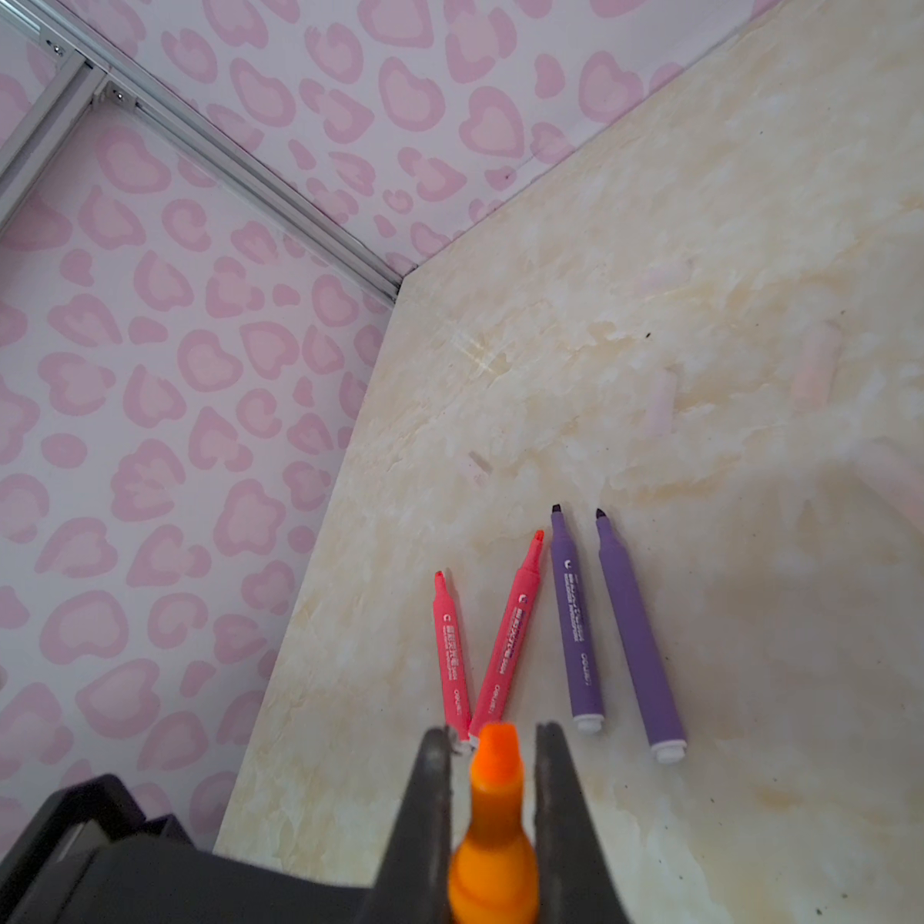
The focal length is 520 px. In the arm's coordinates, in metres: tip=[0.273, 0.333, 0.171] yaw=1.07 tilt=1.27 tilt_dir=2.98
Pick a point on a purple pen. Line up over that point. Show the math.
Purple pen: at (643, 659)
Where the gripper would land: (816, 816)
Gap right in the picture ≈ -0.049 m
Gap up in the picture ≈ 0.061 m
Picture right, in the arm's axes = (cos(yaw), sin(yaw)) = (cos(1.07), sin(1.07)) = (0.480, 0.877)
Picture up, in the arm's axes = (-sin(yaw), cos(yaw)) = (-0.877, 0.480)
Move = gap right * picture right + gap up * picture up = -0.049 * (0.480, 0.877) + 0.061 * (-0.877, 0.480) = (-0.077, -0.014) m
New position = tip + move = (0.273, 0.333) + (-0.077, -0.014) = (0.196, 0.319) m
Distance to move = sqrt((-0.077)^2 + (-0.014)^2) = 0.078 m
Lined up before moving (within 0.02 m)? 0.078 >= 0.02, so no
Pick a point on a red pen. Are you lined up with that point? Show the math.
Red pen: at (448, 630)
Where the gripper would land: (816, 816)
Gap right in the picture ≈ -0.192 m
Gap up in the picture ≈ 0.113 m
Picture right, in the arm's axes = (cos(yaw), sin(yaw)) = (cos(1.07), sin(1.07)) = (0.480, 0.877)
Picture up, in the arm's axes = (-sin(yaw), cos(yaw)) = (-0.877, 0.480)
Move = gap right * picture right + gap up * picture up = -0.192 * (0.480, 0.877) + 0.113 * (-0.877, 0.480) = (-0.191, -0.114) m
New position = tip + move = (0.273, 0.333) + (-0.191, -0.114) = (0.082, 0.219) m
Distance to move = sqrt((-0.191)^2 + (-0.114)^2) = 0.222 m
Lined up (within 0.02 m)? 0.222 >= 0.02, so no
